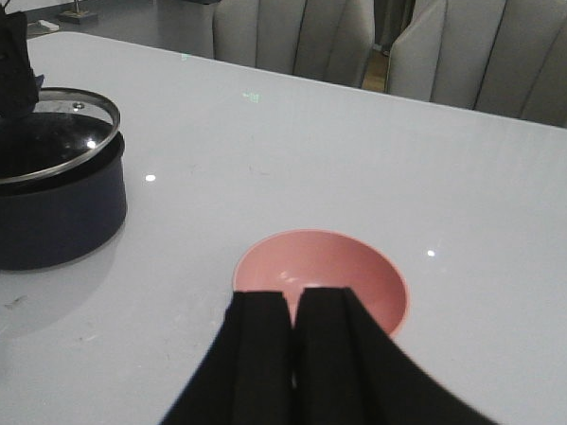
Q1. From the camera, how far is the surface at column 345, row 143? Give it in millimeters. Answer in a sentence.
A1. The z-distance from the camera to the surface at column 345, row 143 is 690 mm.

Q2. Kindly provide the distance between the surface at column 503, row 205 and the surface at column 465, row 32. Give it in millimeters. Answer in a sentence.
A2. The surface at column 503, row 205 and the surface at column 465, row 32 are 780 mm apart.

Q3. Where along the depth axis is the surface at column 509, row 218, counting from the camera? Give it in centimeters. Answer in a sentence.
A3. The surface at column 509, row 218 has a depth from the camera of 55.5 cm.

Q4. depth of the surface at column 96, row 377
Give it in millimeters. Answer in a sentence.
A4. Relative to the camera, the surface at column 96, row 377 sits at a depth of 342 mm.

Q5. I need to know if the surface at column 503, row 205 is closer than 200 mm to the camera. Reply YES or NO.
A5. NO

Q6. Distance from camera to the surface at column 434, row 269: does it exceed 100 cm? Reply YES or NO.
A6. NO

